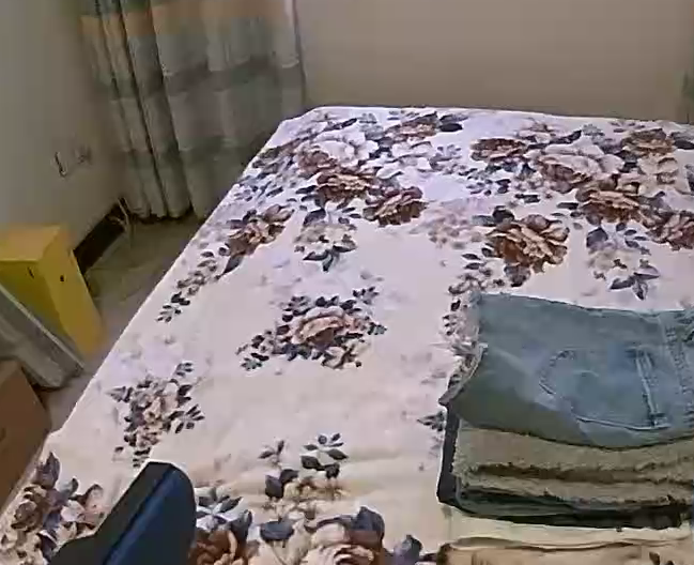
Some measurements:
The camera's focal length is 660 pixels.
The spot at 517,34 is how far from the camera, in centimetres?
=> 172.5 centimetres, roughly.
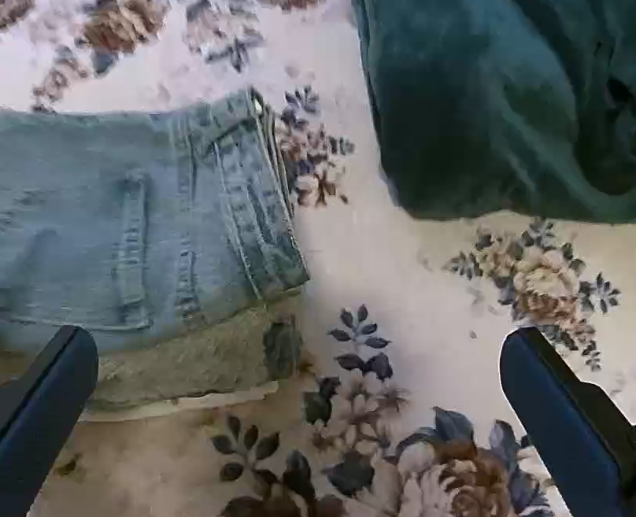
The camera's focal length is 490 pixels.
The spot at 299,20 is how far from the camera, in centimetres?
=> 70.6 centimetres, roughly.
